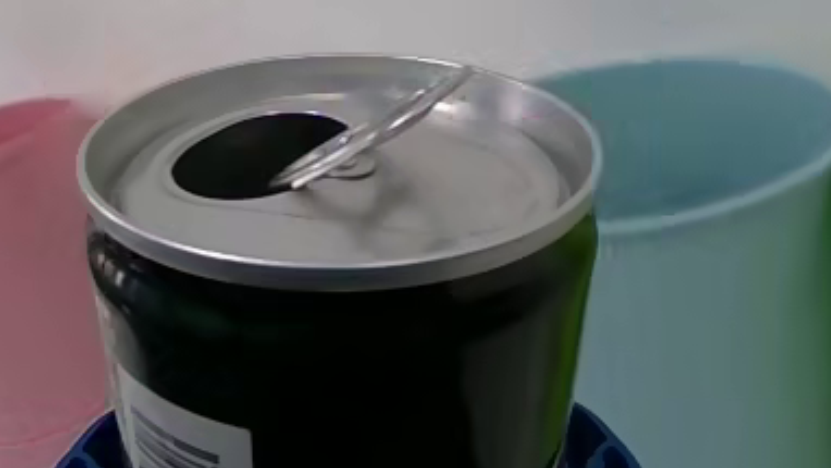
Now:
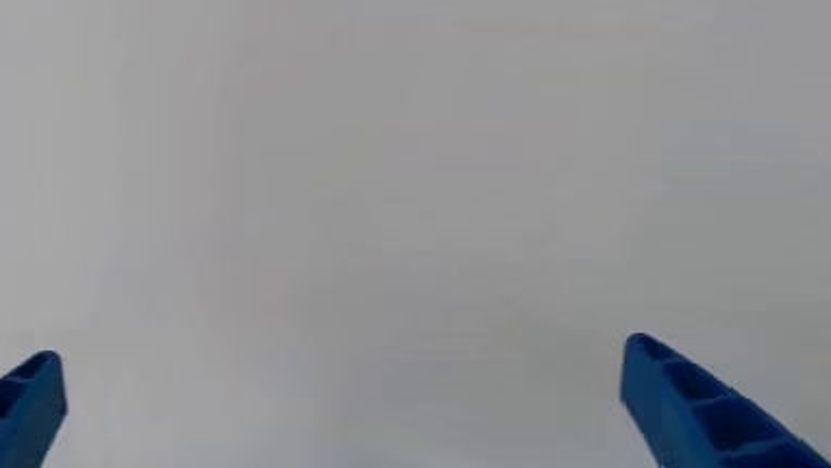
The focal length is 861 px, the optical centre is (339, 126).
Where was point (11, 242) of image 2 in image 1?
out of view
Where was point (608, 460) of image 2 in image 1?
[727, 12]
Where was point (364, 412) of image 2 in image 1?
[583, 18]
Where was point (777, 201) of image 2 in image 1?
out of view
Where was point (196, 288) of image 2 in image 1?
out of view
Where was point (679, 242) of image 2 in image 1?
out of view
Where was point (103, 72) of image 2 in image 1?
out of view
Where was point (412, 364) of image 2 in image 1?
out of view
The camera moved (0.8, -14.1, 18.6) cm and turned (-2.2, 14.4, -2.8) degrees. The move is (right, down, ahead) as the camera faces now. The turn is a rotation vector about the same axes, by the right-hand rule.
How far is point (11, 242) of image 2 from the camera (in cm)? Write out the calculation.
Same point in image 1: out of view, so can't triangulate
Depth by eye ≈ 25.2 cm
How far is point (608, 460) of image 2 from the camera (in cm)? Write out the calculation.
Same point in image 1: (727, 12)
Lens distortion: small
With the camera's turn undone = (727, 12) rotated by (2.2, -14.4, 2.8) degrees = (495, 1)
Shift in y = 1 - 460 = -459 px
Pixels from centre = 1 - 126 = -125 px
Depth = (focal length · move down - pixels from centre · move ahead) / shift = (861 · (-14.1) - (-125) · 18.6) / (-459) = (-12140.1 - (-2325)) / (-459) = -9815.1 / (-459) = 21.4 cm
